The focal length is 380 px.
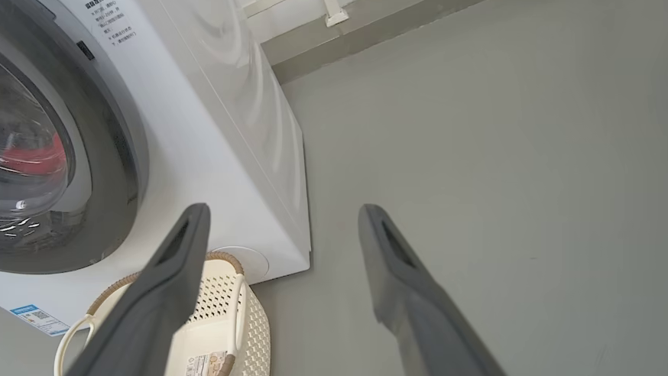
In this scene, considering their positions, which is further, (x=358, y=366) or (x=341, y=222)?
(x=341, y=222)

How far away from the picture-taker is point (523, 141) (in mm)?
722

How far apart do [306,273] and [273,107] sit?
13.59 inches

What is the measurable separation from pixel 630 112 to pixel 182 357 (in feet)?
2.834

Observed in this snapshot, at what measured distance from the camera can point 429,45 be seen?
43.56 inches

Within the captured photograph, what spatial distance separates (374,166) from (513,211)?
28.1 cm

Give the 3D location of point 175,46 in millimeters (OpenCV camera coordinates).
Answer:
(-175, -158, 390)

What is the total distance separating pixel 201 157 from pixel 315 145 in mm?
512

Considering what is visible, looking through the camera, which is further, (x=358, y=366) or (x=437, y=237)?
(x=437, y=237)

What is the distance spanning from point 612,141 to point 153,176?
709mm

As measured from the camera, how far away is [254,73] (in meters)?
0.698

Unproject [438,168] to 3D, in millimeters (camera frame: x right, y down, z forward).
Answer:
(194, -36, 747)

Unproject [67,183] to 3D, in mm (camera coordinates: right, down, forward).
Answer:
(-356, -6, 450)

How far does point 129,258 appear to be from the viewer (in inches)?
22.48

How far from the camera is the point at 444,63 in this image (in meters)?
1.012

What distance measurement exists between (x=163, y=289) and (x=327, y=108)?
1021mm

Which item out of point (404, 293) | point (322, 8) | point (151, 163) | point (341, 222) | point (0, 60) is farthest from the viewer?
point (322, 8)

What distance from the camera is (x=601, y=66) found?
2.604 ft

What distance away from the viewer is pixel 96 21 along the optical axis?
338mm

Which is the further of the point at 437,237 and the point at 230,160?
the point at 437,237

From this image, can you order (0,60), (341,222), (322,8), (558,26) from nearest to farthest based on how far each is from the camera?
(0,60), (341,222), (558,26), (322,8)

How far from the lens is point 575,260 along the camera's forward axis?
21.21 inches

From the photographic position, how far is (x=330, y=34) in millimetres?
1232
